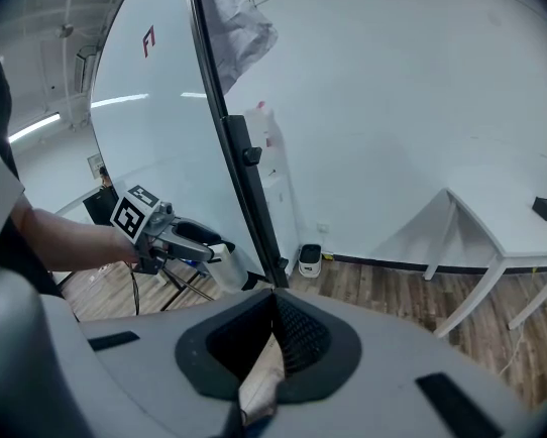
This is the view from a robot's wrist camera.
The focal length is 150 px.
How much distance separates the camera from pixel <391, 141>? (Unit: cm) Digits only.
72.9
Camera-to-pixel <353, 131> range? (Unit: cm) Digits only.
80.1
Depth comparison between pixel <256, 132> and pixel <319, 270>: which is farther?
pixel <319, 270>
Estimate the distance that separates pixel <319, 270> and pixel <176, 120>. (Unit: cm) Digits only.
134.8
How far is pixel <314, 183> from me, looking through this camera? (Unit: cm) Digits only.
108.8
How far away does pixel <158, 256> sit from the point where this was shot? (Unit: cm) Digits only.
24.3
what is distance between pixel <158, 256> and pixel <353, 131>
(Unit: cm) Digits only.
108.9
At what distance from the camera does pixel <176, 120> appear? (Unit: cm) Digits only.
21.7
